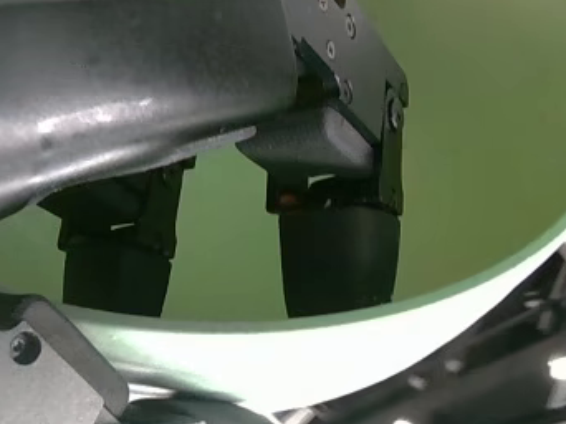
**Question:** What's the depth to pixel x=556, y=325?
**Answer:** Its depth is about 4.287 m.

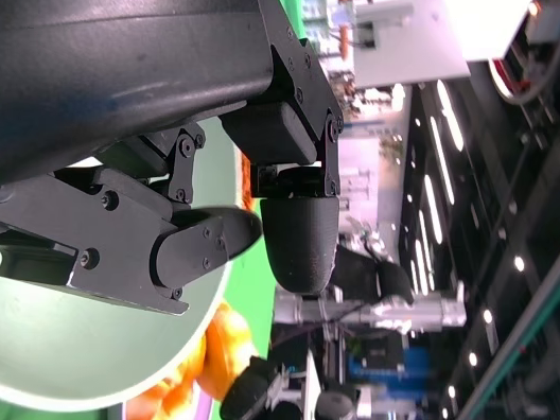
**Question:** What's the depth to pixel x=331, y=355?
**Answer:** Its depth is about 3.334 m.

